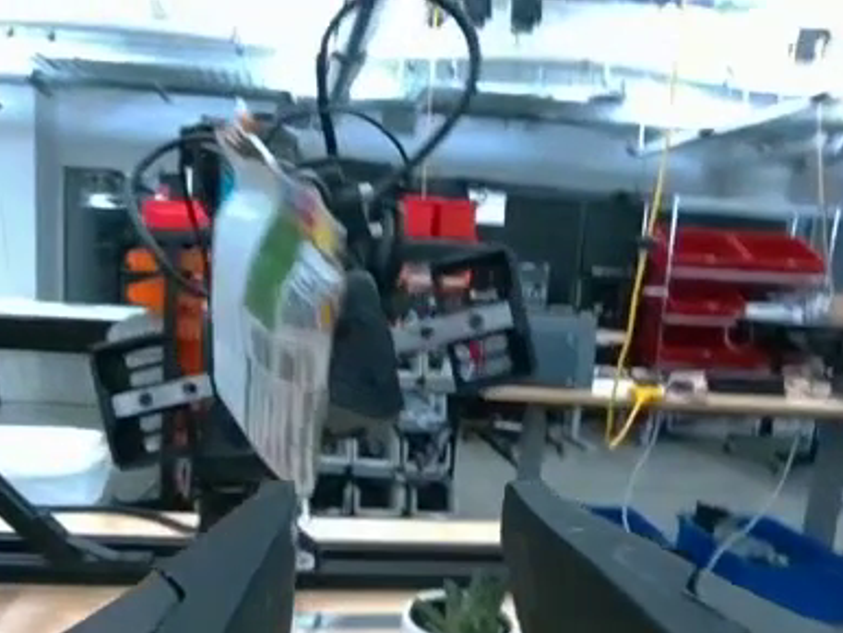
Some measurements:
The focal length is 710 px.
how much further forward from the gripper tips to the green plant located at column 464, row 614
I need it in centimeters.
28.0

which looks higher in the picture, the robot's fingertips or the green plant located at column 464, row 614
The robot's fingertips.

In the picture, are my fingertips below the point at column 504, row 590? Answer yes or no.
No.

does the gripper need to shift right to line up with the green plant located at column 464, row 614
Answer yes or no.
Yes.

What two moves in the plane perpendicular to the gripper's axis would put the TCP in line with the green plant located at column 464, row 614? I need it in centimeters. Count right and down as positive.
[7.2, 23.9]

